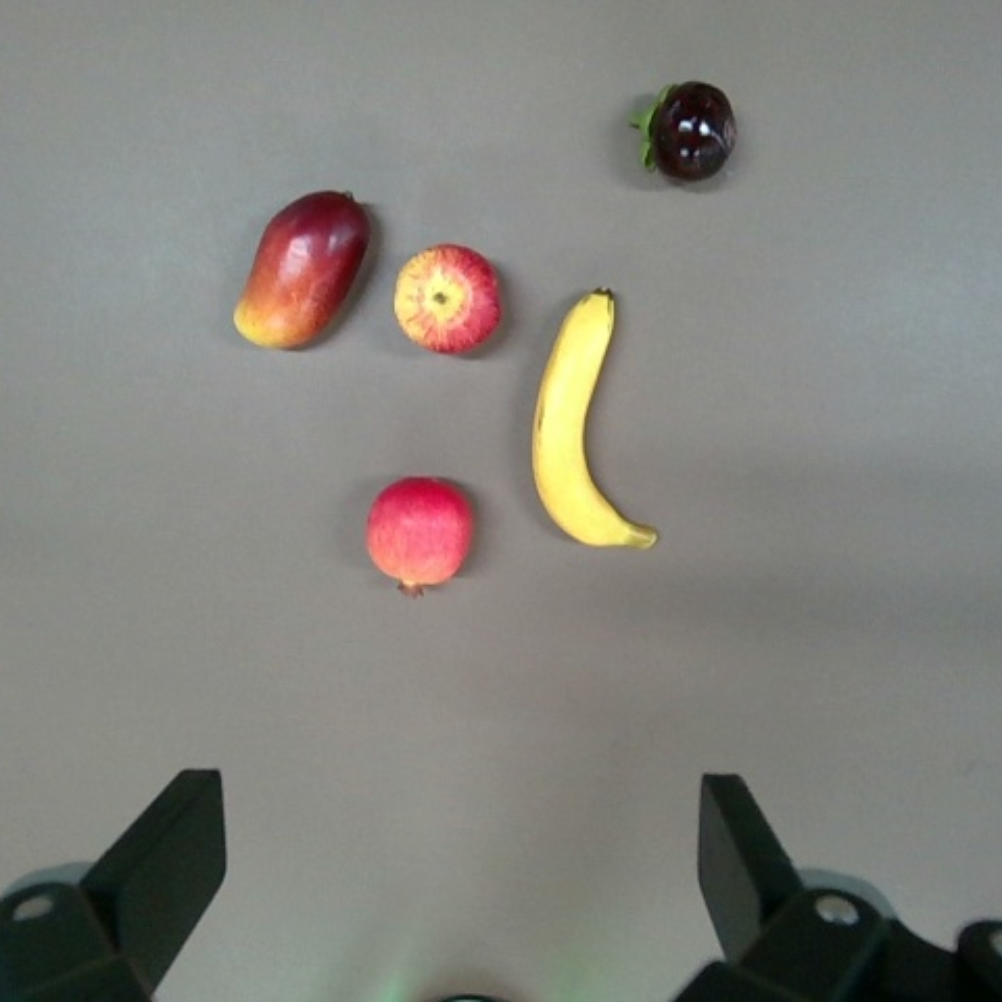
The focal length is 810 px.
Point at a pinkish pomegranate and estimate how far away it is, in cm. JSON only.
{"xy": [418, 522], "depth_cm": 56.5}
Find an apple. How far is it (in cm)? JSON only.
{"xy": [447, 291], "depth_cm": 53.5}
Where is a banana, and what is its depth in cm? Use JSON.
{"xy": [577, 506], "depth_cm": 58.6}
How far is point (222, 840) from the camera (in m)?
0.16
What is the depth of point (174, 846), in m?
0.13
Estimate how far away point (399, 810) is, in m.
0.68
